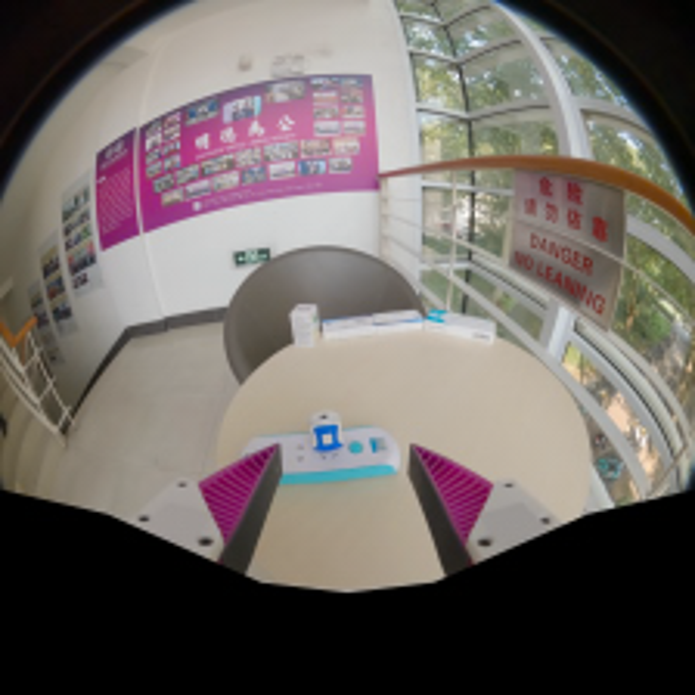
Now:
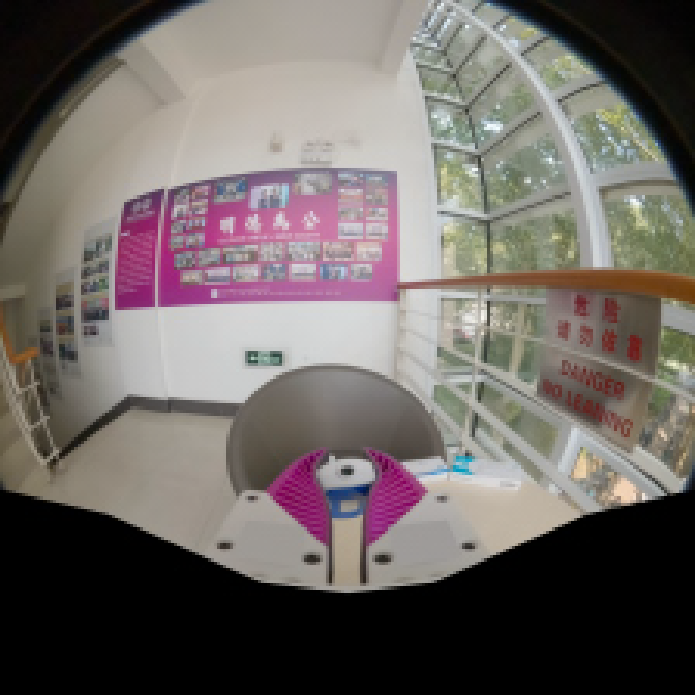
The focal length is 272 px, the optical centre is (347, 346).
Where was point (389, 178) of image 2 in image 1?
[364, 80]
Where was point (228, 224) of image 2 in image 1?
[203, 141]
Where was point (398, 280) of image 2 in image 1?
[378, 170]
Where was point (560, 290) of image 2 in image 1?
[525, 172]
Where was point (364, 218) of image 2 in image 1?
[340, 116]
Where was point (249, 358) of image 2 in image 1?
[237, 259]
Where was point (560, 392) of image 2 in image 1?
[531, 264]
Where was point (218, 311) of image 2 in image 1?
[202, 222]
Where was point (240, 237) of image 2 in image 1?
[217, 149]
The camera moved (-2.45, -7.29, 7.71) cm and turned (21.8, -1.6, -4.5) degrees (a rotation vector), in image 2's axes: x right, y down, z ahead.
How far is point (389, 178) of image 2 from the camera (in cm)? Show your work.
In image 1: (364, 80)
Lens distortion: too large to triangulate
Depth by eye ≈ 203.6 cm
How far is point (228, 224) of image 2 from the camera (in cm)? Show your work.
In image 1: (203, 141)
Lens distortion: too large to triangulate
Depth by eye ≈ 200.8 cm
